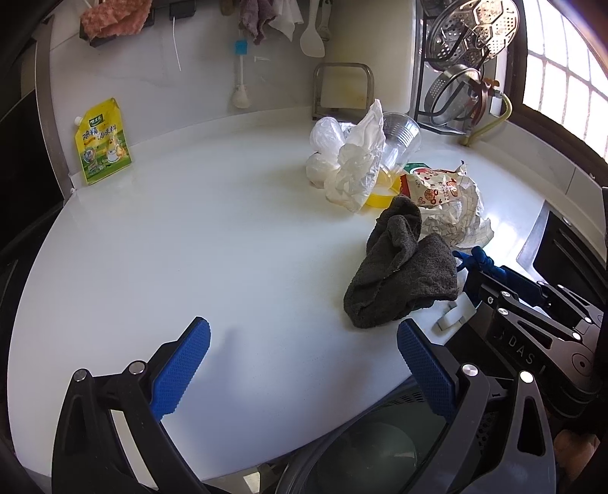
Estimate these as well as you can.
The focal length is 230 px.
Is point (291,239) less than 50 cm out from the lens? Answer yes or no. Yes
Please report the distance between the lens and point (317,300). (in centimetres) 15.5 cm
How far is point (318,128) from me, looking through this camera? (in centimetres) 24.5 cm
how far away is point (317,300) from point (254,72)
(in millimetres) 554 mm
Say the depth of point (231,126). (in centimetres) 48.6 cm
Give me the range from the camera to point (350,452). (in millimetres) 95 mm
